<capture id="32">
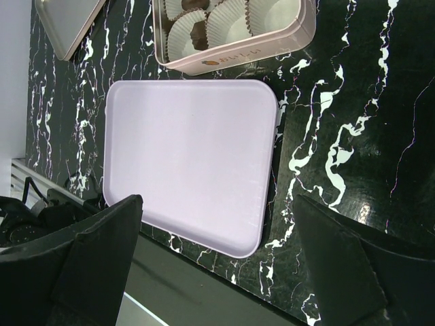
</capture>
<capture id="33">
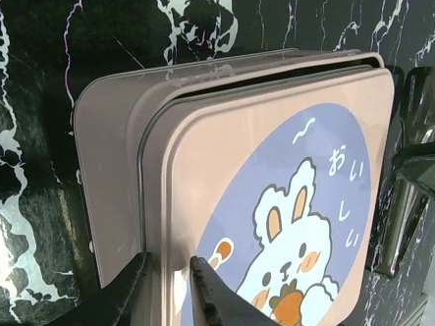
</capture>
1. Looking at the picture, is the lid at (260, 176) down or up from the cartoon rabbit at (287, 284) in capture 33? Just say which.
up
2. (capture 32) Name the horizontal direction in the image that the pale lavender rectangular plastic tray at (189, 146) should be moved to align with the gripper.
right
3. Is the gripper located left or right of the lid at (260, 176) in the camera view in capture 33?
left
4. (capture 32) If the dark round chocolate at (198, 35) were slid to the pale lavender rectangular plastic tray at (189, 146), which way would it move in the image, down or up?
down
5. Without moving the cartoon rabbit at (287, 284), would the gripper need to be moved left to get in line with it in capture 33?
no
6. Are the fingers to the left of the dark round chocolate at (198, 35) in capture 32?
no
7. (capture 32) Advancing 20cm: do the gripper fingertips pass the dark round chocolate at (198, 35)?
no
